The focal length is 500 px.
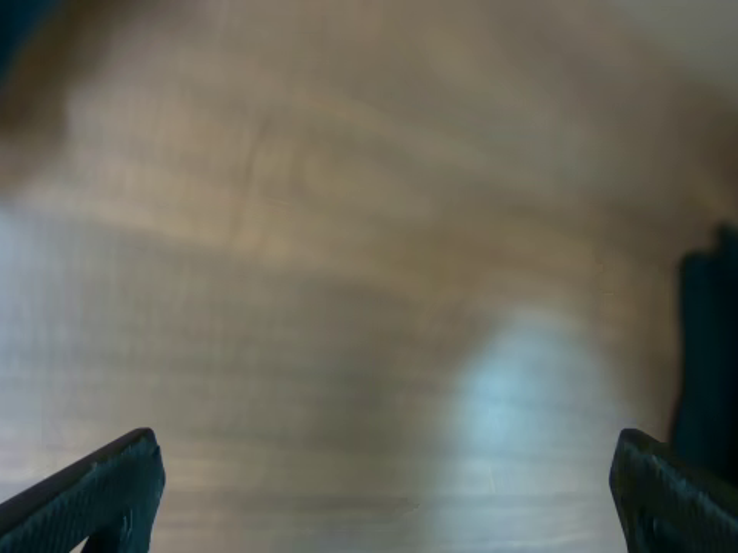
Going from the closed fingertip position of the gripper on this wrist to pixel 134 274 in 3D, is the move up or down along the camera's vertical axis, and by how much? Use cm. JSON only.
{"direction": "up", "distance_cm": 3.5}

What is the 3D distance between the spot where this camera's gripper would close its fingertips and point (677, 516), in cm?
4.9

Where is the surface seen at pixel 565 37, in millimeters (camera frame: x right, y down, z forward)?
(217, -264, 539)

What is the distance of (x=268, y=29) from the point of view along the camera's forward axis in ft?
1.230

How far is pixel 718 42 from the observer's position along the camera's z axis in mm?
585

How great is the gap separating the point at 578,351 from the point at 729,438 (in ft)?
0.899

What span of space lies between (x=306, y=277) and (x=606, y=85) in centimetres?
43.8

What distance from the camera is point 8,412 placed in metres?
0.276

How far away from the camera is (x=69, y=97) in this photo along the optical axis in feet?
1.013

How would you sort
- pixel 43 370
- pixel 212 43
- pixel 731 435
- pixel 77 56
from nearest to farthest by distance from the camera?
pixel 43 370 → pixel 77 56 → pixel 212 43 → pixel 731 435

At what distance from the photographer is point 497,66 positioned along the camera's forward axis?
48.3 centimetres

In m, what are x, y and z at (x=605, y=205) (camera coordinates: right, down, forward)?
(0.260, -0.079, 0.537)

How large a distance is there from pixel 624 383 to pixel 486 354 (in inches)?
7.65

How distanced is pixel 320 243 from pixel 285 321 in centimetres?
6.4

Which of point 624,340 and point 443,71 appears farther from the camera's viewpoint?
point 624,340

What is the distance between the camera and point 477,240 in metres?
0.445

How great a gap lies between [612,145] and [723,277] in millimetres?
250

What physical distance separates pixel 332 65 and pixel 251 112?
0.083 m

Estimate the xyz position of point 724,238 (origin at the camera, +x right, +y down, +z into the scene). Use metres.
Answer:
(0.480, -0.051, 0.647)

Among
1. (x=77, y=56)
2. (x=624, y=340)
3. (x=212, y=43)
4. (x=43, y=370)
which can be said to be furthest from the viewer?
(x=624, y=340)

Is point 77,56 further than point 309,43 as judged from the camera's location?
No

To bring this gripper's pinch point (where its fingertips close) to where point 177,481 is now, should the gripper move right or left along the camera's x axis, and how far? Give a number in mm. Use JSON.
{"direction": "left", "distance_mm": 121}

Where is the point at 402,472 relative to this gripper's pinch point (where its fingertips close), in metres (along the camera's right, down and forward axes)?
(0.022, 0.117, 0.287)

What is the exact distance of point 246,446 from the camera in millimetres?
332

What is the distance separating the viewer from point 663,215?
58.8 centimetres

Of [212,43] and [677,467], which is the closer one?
[677,467]

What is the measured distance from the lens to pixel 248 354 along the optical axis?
1.114 ft
